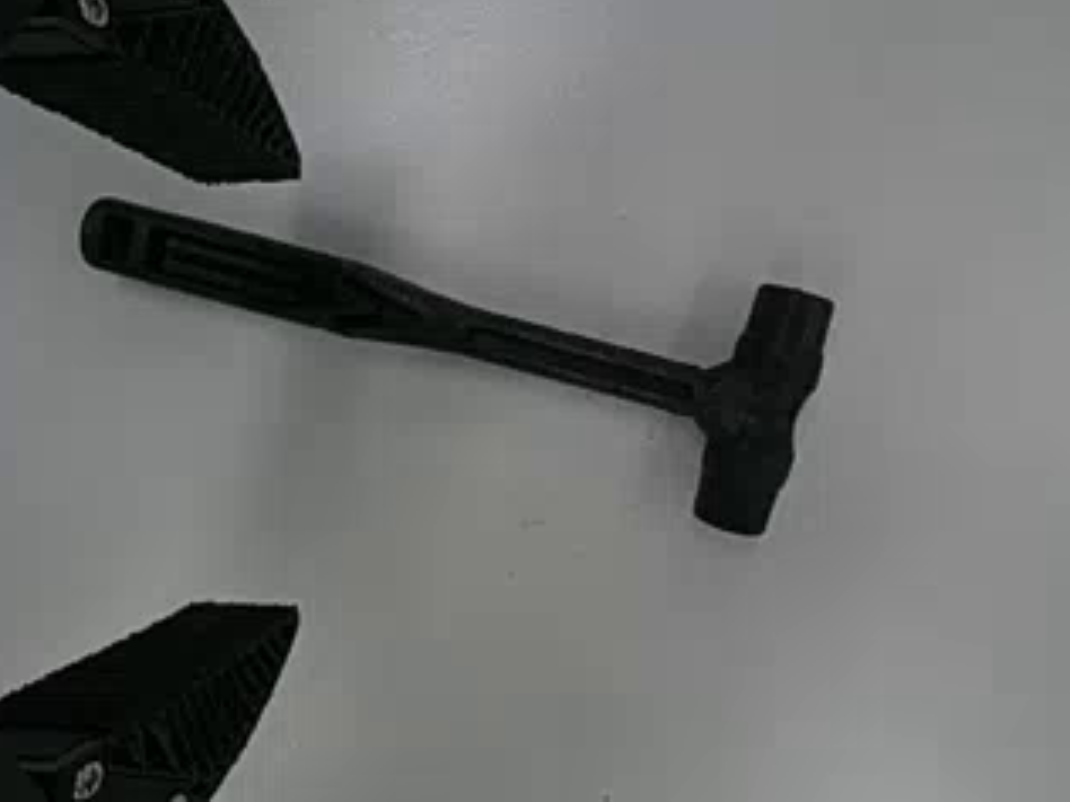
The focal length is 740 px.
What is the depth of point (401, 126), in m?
0.211
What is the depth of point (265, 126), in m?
0.154
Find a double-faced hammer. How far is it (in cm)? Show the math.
Position in the image: (584, 360)
Endpoints: (104, 200), (794, 420)
Span in pixels = sqrt((794 - 104)^2 + (420 - 200)^2) = 724 px
True span ≈ 19.9 cm
Distance from the camera = focal length * true span / span in pixels = 740 * 19.9 / 724 = 20.3 cm
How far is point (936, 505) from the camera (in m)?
0.229
